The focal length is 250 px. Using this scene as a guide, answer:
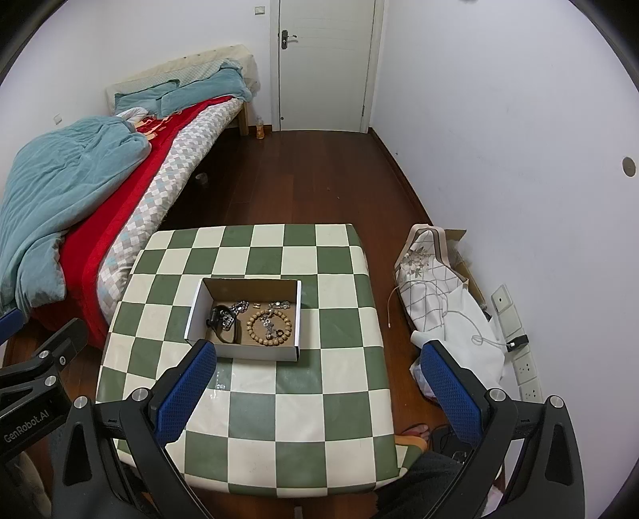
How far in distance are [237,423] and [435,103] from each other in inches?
58.75

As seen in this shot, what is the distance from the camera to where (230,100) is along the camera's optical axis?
1391mm

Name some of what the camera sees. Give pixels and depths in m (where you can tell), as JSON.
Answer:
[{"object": "shallow cardboard box", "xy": [195, 315], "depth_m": 0.369}, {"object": "wooden bead bracelet", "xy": [269, 324]}, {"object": "white door", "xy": [326, 64], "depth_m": 1.578}, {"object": "green-and-white checkered table", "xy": [319, 403], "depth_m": 0.352}, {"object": "black band", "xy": [224, 321]}]

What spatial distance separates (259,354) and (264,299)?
116 millimetres

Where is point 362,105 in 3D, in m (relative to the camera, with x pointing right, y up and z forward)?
(0.420, 1.563, 1.915)

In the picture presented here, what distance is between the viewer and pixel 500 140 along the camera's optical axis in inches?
23.85

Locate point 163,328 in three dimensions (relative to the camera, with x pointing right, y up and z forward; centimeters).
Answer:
(-30.6, -11.4, 40.9)

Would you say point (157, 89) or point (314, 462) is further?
point (157, 89)

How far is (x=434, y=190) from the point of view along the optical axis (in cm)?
114.1

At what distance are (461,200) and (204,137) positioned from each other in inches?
49.99

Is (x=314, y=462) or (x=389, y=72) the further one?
(x=389, y=72)

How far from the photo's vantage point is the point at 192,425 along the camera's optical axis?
307mm

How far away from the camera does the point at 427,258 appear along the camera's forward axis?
858 mm

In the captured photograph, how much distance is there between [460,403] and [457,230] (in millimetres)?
900

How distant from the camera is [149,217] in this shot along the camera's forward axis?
62.6cm

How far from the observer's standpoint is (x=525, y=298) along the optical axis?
0.569 metres

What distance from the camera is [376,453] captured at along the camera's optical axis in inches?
11.78
